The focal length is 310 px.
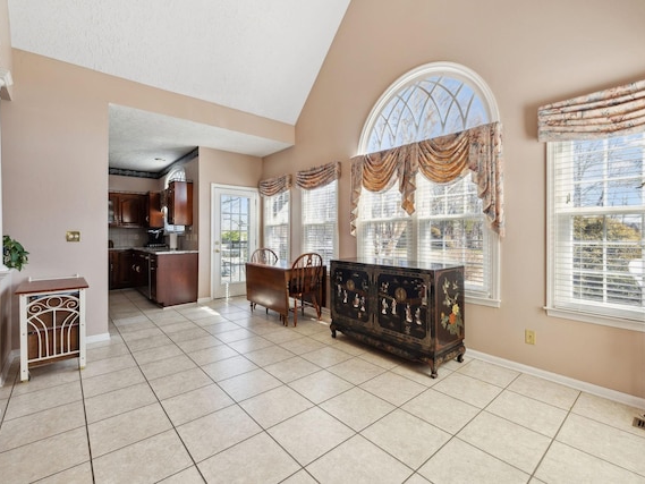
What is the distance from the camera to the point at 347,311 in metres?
3.34

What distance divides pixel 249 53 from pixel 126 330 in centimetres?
380

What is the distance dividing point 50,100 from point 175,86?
1.27 m

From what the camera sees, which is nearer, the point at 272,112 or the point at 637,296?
the point at 637,296

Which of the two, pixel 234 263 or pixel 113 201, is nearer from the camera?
pixel 234 263

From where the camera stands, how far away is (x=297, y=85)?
15.4ft

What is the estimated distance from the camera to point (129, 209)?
7.31 meters

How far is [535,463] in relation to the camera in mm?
1587

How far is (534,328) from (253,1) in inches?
173

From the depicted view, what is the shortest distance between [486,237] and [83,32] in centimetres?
449

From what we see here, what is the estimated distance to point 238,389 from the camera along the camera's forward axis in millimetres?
2454

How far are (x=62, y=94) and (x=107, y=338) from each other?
267cm

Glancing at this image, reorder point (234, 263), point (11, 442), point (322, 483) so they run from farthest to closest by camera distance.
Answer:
1. point (234, 263)
2. point (11, 442)
3. point (322, 483)

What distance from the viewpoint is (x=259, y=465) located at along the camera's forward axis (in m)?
1.64

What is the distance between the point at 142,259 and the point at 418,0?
5.99 metres

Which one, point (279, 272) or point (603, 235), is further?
point (279, 272)

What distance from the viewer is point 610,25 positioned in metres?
2.11

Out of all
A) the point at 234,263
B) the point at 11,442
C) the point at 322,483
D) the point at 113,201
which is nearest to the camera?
the point at 322,483

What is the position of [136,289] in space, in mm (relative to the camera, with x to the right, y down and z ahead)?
(-3928, 1011, 6831)

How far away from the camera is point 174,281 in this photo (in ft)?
16.9

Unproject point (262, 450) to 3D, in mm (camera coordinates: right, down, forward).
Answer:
(-330, 1160, 1754)

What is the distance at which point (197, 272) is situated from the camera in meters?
5.42

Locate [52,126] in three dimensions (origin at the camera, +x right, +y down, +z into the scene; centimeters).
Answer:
(-278, -120, 337)
